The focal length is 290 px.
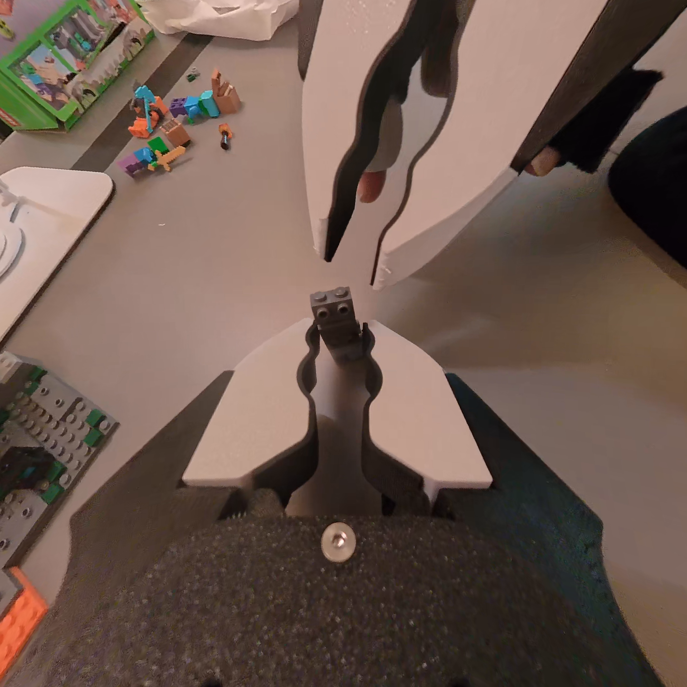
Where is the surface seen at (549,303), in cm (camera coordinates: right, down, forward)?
(10.8, -2.1, 15.2)

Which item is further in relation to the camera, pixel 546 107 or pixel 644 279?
pixel 644 279

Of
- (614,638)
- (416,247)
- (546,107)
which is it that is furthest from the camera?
(416,247)

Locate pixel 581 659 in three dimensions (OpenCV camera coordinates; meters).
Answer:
(0.031, 0.042, 0.038)

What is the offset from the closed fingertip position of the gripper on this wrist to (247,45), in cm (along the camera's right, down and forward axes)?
(-10.4, -31.7, 17.3)

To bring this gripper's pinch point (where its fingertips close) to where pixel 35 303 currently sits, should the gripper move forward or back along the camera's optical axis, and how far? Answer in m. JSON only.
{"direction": "forward", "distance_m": 0.080}

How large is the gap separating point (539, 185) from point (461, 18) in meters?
0.145

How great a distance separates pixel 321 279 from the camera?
184mm

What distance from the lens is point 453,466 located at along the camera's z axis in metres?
0.066

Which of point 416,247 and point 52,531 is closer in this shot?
point 416,247

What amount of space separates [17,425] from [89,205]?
18.8 centimetres

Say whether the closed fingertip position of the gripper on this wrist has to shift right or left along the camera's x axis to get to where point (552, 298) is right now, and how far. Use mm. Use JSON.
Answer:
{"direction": "right", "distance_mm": 112}

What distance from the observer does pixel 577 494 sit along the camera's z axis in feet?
0.393

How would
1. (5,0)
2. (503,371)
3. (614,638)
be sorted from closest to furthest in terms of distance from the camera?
(614,638)
(503,371)
(5,0)

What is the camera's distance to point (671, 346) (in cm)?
13.4

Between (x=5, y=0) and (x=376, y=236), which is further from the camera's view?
(x=5, y=0)

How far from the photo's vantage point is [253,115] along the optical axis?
265 mm

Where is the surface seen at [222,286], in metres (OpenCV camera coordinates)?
(-0.083, -0.039, 0.197)

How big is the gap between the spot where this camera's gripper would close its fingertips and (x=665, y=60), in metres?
0.294

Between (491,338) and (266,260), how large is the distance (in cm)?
14.9

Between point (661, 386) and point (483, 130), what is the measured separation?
14.0 cm

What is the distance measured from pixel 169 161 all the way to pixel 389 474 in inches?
12.28

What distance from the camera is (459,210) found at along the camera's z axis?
0.275ft

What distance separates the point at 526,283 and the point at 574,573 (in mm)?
144

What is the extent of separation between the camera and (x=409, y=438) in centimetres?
7.2

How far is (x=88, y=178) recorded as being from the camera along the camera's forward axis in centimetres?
26.9

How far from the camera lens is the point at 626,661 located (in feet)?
0.134
